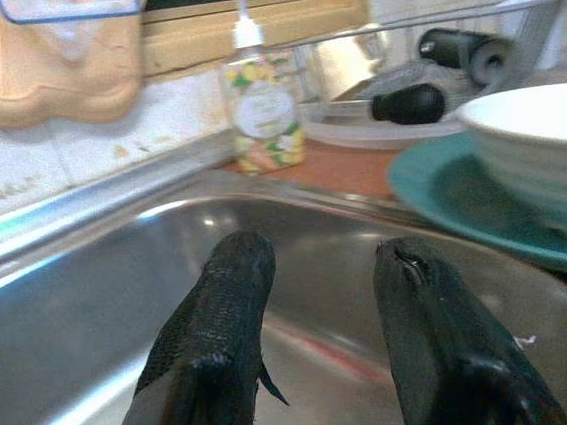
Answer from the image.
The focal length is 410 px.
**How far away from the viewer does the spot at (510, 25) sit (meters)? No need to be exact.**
0.56

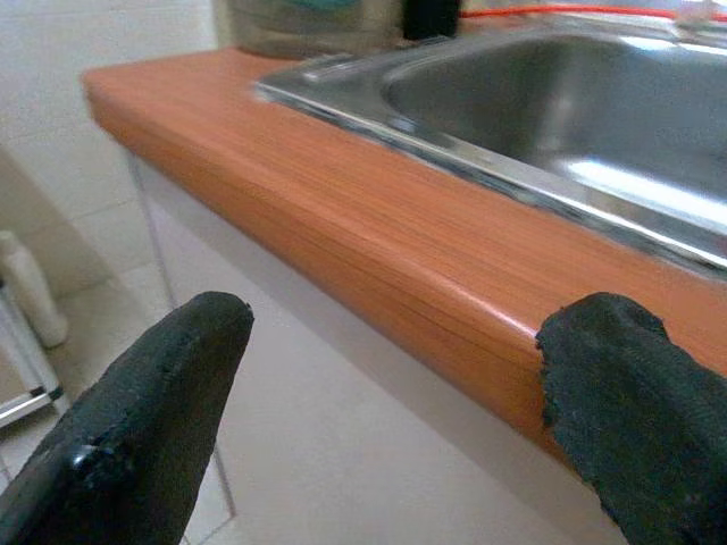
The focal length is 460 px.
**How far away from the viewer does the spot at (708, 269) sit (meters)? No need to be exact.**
0.13

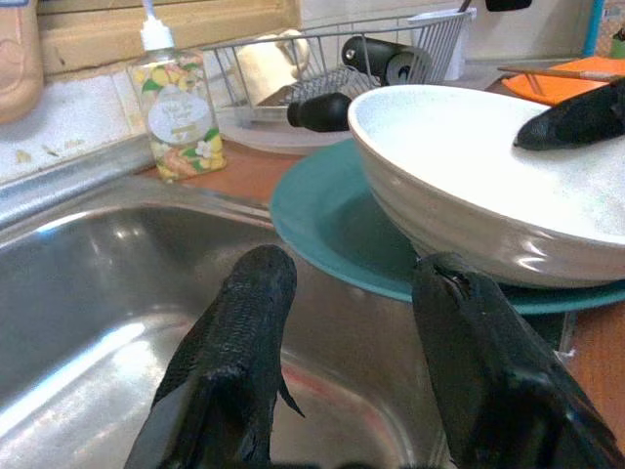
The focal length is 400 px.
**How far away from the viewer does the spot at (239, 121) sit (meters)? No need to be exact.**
0.51

